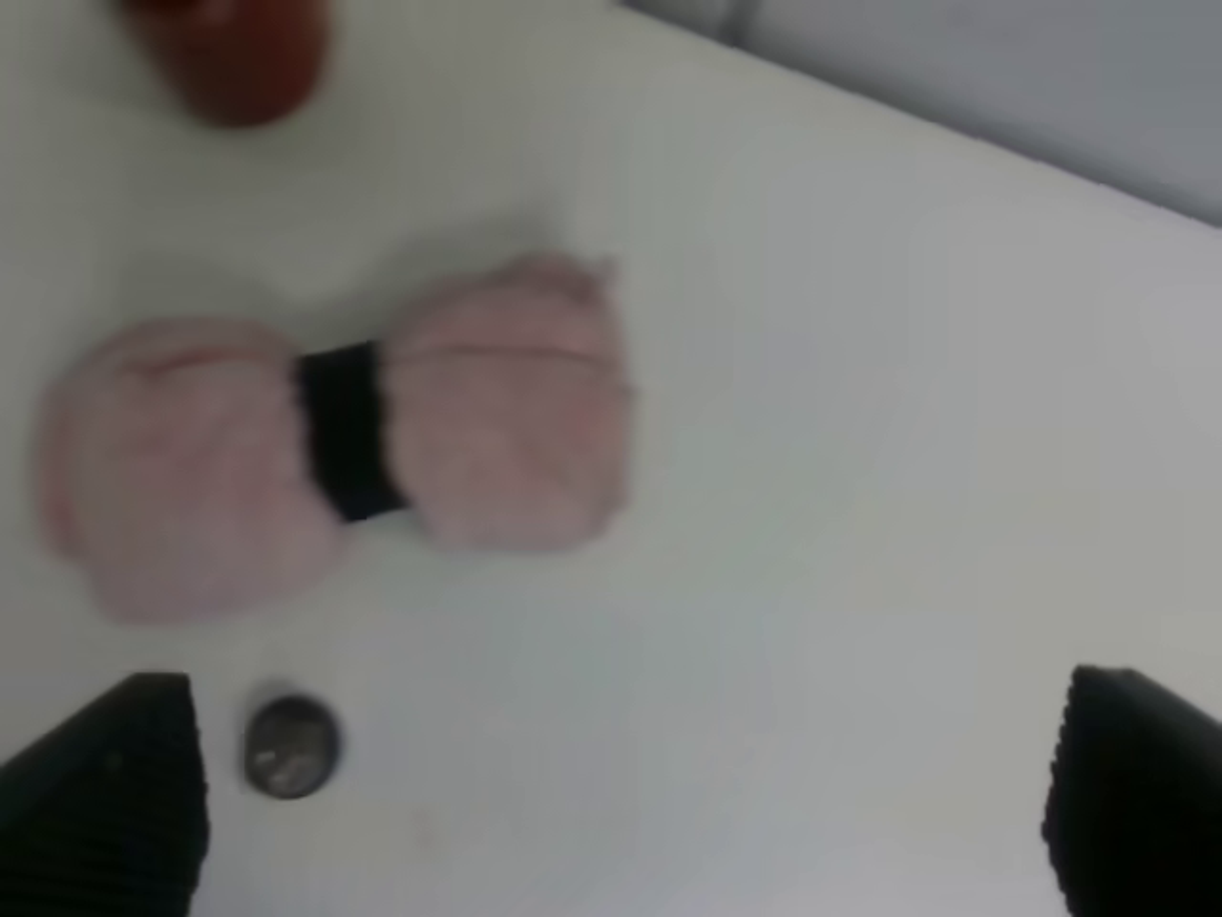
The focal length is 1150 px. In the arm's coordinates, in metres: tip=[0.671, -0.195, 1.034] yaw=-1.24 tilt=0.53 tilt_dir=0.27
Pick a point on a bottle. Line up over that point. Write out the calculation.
Bottle: at (243, 62)
Where the gripper would land: (590, 661)
Offset right in the picture ≈ -0.107 m
Offset up in the picture ≈ 0.185 m
Picture right, in the arm's axes = (cos(yaw), sin(yaw)) = (cos(-1.24), sin(-1.24)) = (0.325, -0.946)
Picture up, in the arm's axes = (-sin(yaw), cos(yaw)) = (0.946, 0.325)
Move = offset right × picture right + offset up × picture up = -0.107 × (0.325, -0.946) + 0.185 × (0.946, 0.325) = (0.140, 0.161) m
Goal = tip + move = (0.671, -0.195) + (0.140, 0.161) = (0.811, -0.034) m
Distance to move = √(0.140² + 0.161²) = 0.213 m
Lined up already (within 0.02 m)? 0.213 ≥ 0.02, so no
